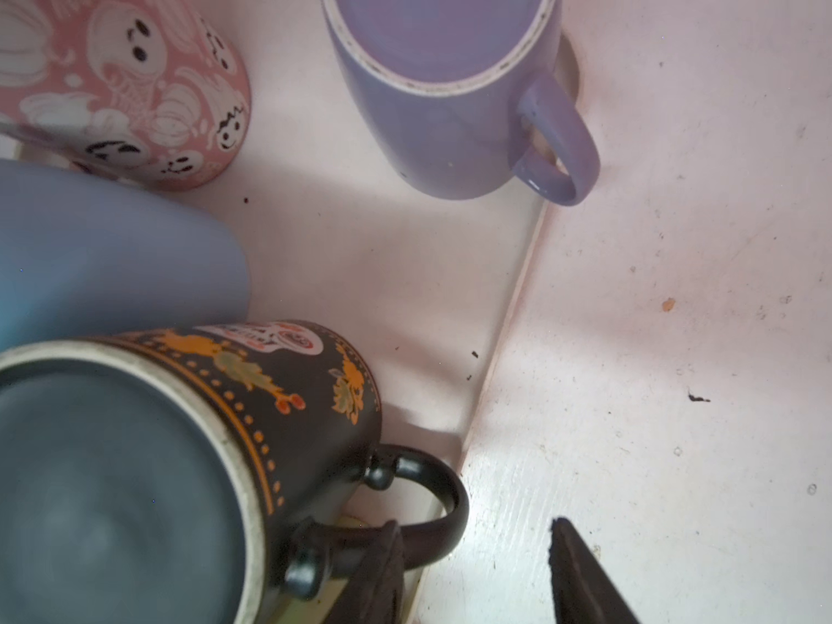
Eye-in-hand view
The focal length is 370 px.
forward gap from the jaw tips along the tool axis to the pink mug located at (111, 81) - 98 mm
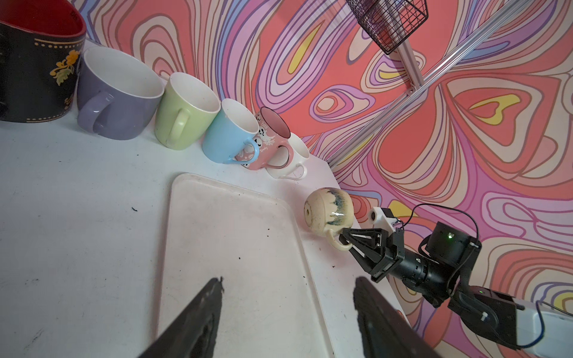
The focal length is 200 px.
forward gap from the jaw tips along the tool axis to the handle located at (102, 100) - 187 mm
